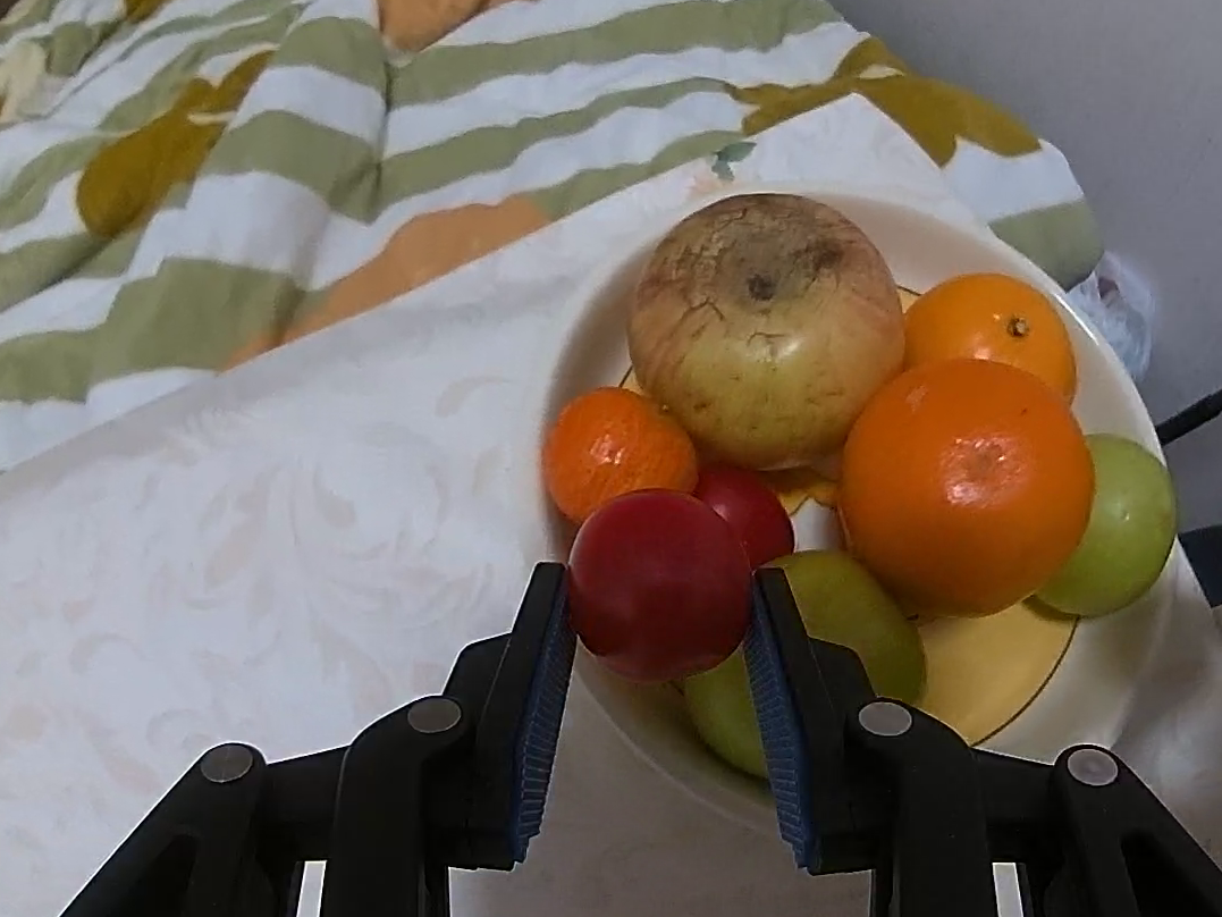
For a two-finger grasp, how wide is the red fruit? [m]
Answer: Roughly 0.029 meters
